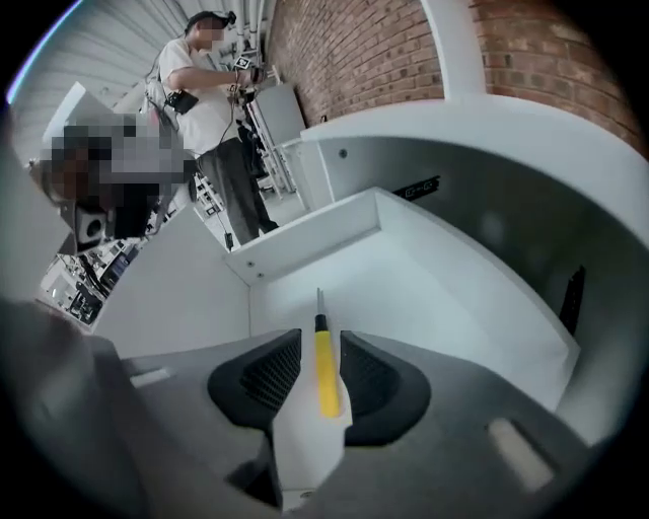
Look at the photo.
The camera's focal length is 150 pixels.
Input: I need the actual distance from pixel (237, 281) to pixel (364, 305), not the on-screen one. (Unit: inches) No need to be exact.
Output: ~8 in
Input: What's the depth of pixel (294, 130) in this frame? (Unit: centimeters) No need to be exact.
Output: ~167 cm
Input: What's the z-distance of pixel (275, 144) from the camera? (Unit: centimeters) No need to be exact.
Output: ~172 cm
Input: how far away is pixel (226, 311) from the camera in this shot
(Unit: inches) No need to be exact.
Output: ~7 in
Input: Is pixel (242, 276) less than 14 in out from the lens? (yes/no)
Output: yes
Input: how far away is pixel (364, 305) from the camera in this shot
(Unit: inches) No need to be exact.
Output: ~8 in
